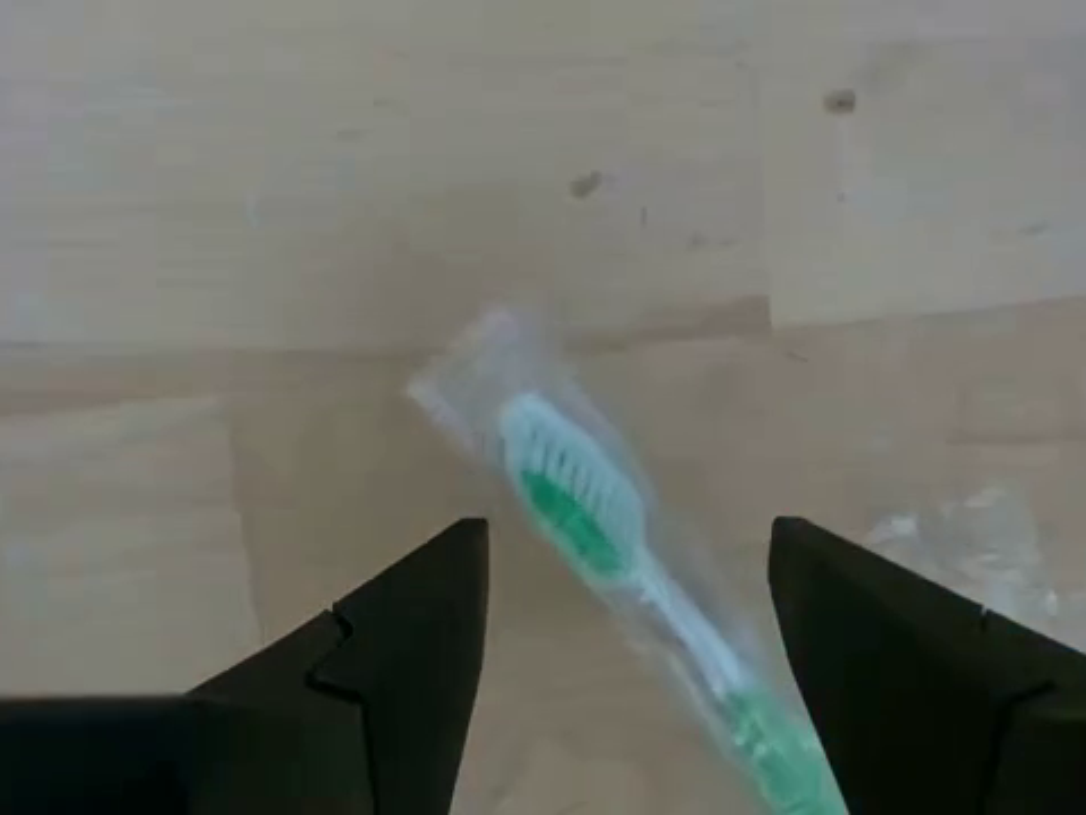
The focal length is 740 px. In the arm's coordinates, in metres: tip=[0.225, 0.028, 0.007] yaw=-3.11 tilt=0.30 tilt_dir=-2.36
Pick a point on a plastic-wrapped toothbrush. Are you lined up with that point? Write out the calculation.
Plastic-wrapped toothbrush: at (496, 392)
Spot straight below the gripper: (600, 513)
Offset right in the image ≈ -0.017 m
Offset up in the image ≈ 0.022 m
Image right, in the arm's axes = (cos(yaw), sin(yaw)) = (cos(-3.11), sin(-3.11)) = (-1.000, -0.032)
Image up, in the arm's axes = (-sin(yaw), cos(yaw)) = (0.032, -1.000)
Move = offset right · image right + offset up · image up = -0.017 · (-1.000, -0.032) + 0.022 · (0.032, -1.000) = (0.018, -0.021) m
New position = tip + move = (0.225, 0.028) + (0.018, -0.021) = (0.243, 0.007) m
Distance to move = √(0.018² + (-0.021)²) = 0.028 m
Lined up (within 0.02 m)? 0.028 ≥ 0.02, so no
